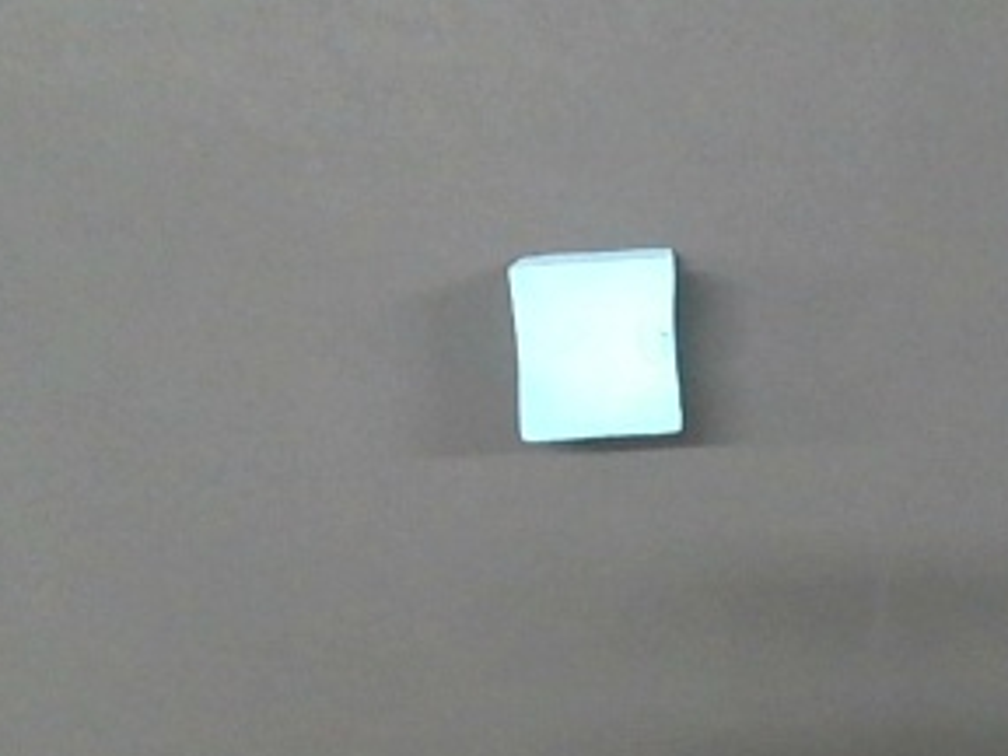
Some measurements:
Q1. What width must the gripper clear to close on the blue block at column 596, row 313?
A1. 54mm

